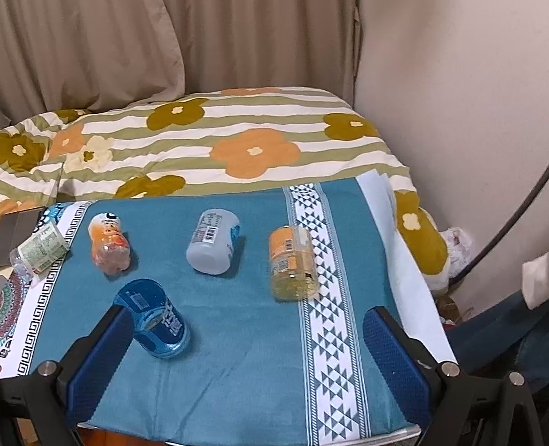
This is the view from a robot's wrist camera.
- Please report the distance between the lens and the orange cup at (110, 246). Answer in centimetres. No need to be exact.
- 38 centimetres
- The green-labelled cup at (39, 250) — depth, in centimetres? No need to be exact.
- 37 centimetres
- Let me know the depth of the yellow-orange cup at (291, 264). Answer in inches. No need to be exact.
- 14 inches
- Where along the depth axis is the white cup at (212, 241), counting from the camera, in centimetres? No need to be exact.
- 38 centimetres
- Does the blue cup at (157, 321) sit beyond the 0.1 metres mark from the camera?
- yep
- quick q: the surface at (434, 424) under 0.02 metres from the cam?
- nope
